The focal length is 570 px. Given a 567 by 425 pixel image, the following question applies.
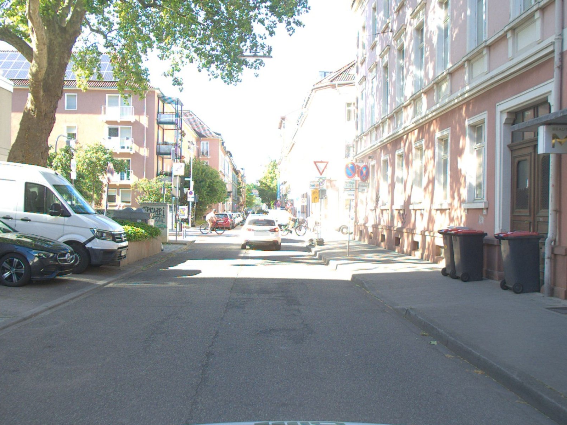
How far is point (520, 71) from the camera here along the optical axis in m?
11.5

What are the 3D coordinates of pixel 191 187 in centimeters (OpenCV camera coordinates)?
(-850, -222, 5240)

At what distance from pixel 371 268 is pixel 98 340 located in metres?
9.77

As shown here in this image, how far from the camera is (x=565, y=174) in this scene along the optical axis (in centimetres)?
985

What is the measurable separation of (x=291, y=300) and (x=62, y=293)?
14.6 ft

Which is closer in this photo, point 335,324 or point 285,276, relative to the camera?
point 335,324

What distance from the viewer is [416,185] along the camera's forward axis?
63.4 ft

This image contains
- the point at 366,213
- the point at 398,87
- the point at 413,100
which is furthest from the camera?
the point at 366,213

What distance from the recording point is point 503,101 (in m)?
12.4

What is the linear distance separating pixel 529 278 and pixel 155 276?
878 centimetres

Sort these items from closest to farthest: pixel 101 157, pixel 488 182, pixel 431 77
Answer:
pixel 488 182 → pixel 431 77 → pixel 101 157

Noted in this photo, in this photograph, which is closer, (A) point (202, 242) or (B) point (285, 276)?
(B) point (285, 276)

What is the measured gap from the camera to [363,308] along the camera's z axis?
9.76m

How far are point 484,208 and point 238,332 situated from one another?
8.00 m

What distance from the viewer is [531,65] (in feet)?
36.2

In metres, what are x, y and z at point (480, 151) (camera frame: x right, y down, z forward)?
(4.87, -1.44, 14.31)

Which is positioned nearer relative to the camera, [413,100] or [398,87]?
[413,100]

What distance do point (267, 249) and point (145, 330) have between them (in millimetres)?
18252

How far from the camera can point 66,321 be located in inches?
327

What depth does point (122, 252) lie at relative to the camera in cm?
1463

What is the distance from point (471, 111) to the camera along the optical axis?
46.8 ft

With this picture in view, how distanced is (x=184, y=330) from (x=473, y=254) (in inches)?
288

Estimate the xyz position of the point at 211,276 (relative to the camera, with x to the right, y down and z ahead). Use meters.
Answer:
(-1.86, 1.57, 14.75)
